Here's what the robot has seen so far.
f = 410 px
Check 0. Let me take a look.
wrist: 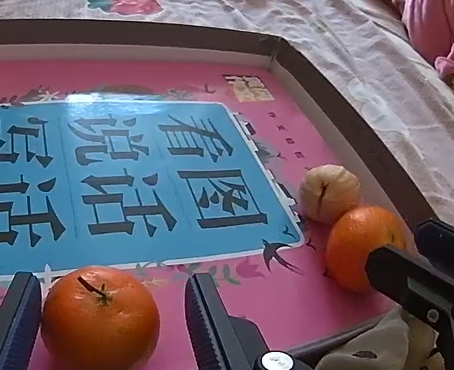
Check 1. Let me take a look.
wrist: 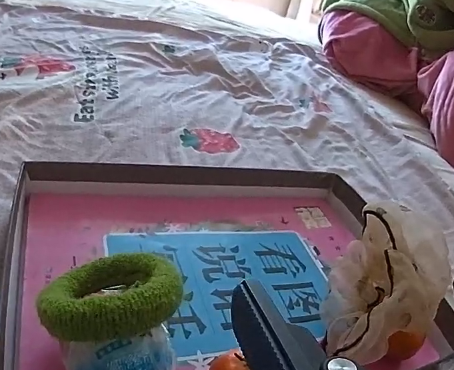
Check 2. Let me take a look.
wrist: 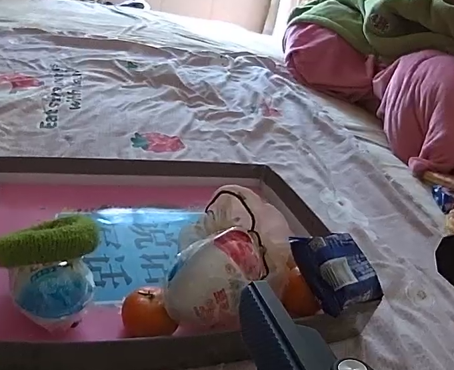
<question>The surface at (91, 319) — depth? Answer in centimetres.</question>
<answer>25.6 cm</answer>
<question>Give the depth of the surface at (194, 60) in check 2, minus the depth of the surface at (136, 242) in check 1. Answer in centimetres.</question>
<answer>62.5 cm</answer>
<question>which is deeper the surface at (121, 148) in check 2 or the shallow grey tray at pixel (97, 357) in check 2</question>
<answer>the surface at (121, 148) in check 2</answer>
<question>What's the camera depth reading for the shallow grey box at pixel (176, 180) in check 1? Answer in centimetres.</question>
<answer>35.5 cm</answer>
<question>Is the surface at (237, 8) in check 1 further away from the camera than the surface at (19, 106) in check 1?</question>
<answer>yes</answer>
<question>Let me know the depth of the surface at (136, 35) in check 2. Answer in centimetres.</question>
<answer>116.4 cm</answer>
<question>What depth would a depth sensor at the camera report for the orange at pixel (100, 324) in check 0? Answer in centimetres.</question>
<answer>10.8 cm</answer>
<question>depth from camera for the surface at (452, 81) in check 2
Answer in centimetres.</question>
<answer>67.9 cm</answer>
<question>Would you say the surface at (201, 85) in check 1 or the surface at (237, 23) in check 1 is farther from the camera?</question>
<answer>the surface at (237, 23) in check 1</answer>
